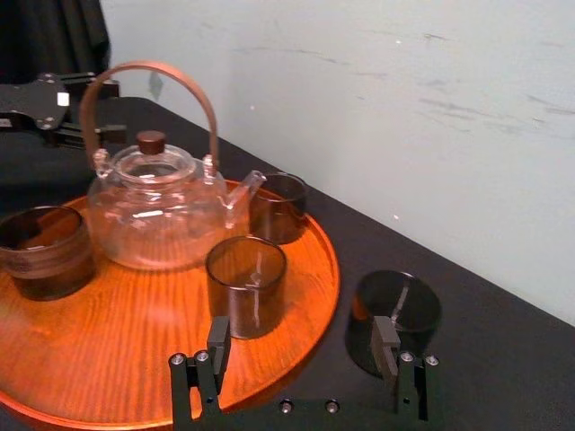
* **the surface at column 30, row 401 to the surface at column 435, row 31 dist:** 0.46 m
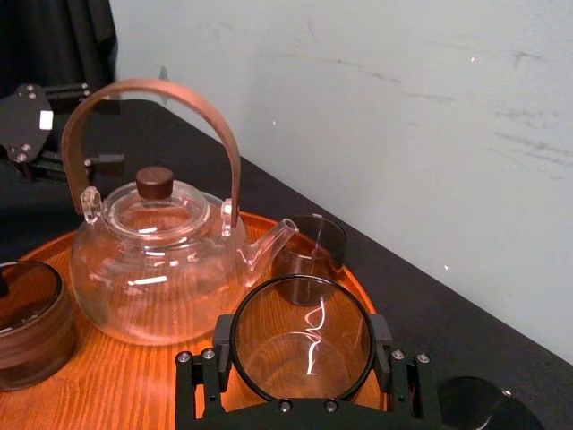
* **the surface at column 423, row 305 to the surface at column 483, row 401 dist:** 0.13 m
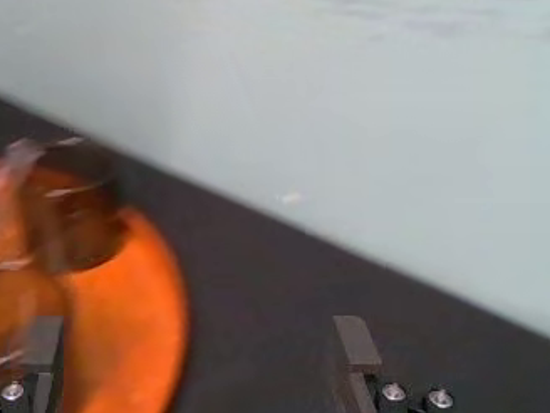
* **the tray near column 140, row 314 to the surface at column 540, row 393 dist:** 0.21 m
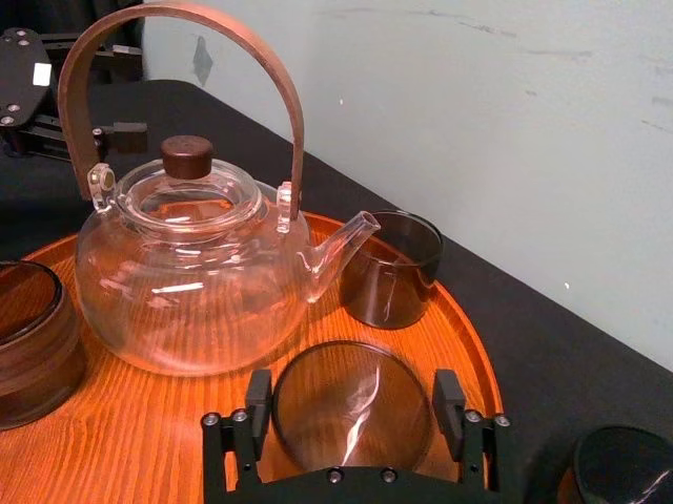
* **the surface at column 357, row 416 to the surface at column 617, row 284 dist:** 0.24 m
